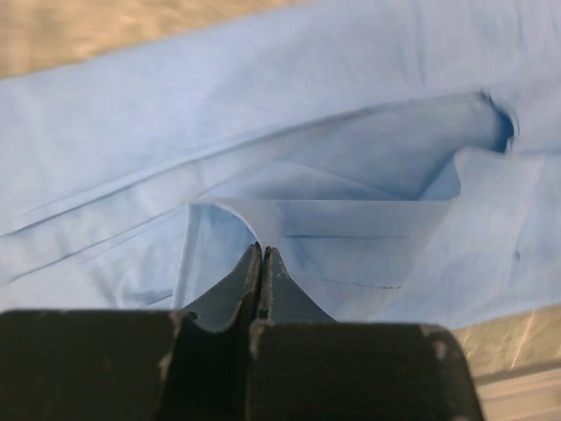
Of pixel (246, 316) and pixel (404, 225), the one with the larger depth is pixel (404, 225).
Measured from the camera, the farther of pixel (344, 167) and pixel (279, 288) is pixel (344, 167).
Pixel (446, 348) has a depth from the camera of 1.2 inches.
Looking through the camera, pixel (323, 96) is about 8.9 inches away.
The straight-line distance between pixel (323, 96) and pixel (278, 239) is 4.1 inches.
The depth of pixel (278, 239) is 9.9 inches.
